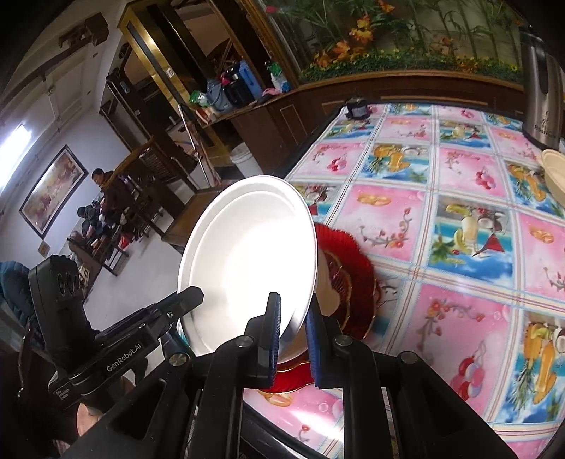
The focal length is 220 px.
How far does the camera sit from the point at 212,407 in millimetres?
46

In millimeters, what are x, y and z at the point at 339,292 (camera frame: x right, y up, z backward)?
(54, -52, -220)

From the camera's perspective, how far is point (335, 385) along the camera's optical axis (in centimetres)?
6.8

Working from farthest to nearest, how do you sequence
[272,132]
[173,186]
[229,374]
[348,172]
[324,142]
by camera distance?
1. [173,186]
2. [272,132]
3. [324,142]
4. [348,172]
5. [229,374]

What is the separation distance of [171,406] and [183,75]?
7.626ft

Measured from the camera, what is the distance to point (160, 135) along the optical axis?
9.188 feet

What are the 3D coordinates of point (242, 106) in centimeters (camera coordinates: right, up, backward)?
(-36.1, 107.3, -143.7)

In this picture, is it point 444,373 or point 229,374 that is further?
point 444,373

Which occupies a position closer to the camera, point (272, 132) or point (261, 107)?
point (261, 107)

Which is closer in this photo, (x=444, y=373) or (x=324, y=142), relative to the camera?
(x=444, y=373)

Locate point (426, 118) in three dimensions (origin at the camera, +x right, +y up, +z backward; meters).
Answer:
(0.348, 0.313, -0.399)

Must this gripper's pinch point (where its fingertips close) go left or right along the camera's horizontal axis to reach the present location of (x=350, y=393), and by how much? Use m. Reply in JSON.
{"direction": "right", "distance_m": 0.018}

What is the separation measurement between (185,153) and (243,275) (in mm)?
3784

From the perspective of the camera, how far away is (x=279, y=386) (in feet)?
0.545

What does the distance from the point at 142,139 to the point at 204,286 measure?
4.671 m

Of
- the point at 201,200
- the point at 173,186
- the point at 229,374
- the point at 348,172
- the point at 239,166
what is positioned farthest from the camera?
the point at 173,186

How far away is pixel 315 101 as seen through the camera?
1.238 m

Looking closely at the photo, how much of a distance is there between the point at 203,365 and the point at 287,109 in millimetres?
1598

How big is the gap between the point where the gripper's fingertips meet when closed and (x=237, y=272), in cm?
8.6

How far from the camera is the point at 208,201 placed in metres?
1.172

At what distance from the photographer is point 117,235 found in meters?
2.293

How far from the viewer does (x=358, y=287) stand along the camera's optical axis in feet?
0.679

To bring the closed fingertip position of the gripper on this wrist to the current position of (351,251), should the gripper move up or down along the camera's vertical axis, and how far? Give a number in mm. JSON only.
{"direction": "up", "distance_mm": 27}

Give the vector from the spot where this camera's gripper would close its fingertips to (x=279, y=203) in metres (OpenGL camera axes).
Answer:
(-0.008, 0.067, -0.041)

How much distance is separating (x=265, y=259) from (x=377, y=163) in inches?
12.03

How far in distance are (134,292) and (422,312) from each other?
2542 millimetres

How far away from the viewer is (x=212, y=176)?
233.6cm
